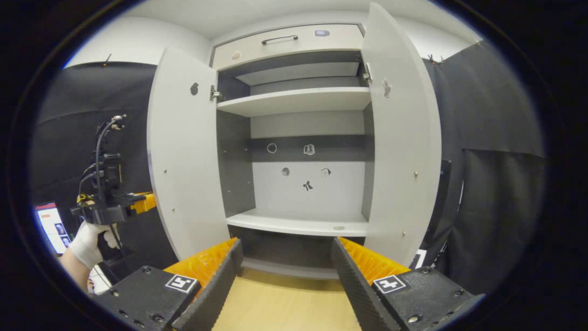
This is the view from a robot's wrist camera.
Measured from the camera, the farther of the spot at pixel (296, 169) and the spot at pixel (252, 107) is the spot at pixel (296, 169).
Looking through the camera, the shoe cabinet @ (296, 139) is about 47.5 centimeters away.
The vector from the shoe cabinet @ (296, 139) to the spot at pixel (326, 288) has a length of 49.7 centimeters.
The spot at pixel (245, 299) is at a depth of 32.4 centimeters.
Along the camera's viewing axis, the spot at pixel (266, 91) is 46.6 centimeters out.
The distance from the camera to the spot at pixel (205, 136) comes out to 32.4 centimeters.
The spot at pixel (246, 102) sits 33.3 centimeters from the camera.
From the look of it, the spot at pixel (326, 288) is 36.7 centimeters from the camera.
